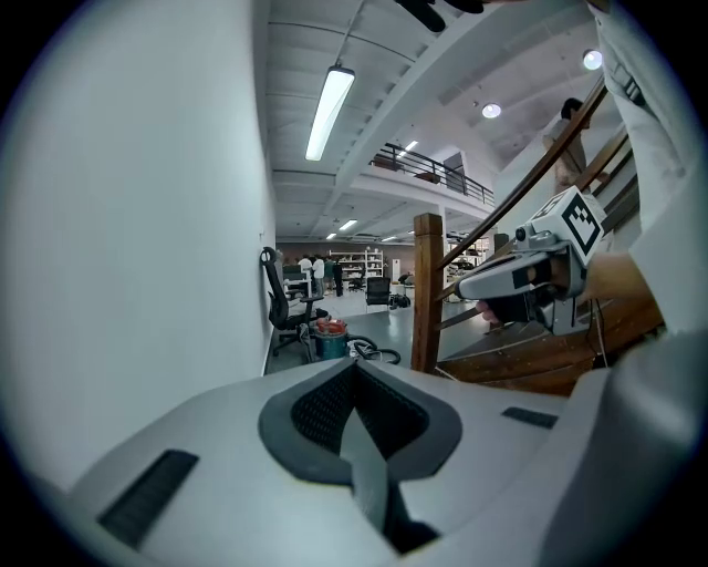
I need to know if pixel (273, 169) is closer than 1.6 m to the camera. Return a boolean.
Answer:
false
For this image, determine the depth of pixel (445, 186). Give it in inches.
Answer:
Its depth is about 158.1 in.
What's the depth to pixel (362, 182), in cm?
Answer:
Pixel (362, 182) sits about 286.5 cm away.
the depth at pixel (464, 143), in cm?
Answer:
About 379.5 cm from the camera.
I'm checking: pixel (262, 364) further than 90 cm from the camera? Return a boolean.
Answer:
true
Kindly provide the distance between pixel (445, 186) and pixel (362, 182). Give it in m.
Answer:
Close to 2.807 m.
